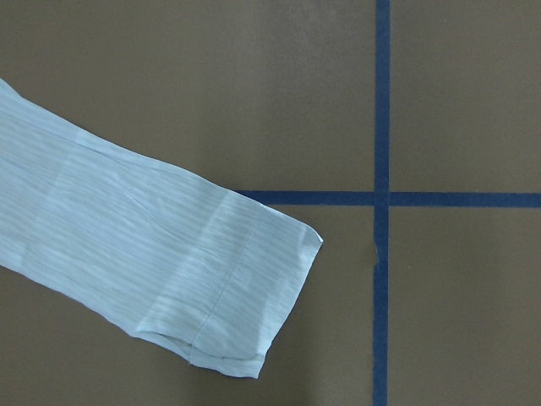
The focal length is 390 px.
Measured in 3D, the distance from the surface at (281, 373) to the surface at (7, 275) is 219mm.
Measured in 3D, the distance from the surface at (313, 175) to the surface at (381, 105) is 69mm.
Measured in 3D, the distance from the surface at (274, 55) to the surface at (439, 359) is 242mm.
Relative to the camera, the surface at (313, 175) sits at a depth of 278mm.
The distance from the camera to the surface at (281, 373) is 274mm.
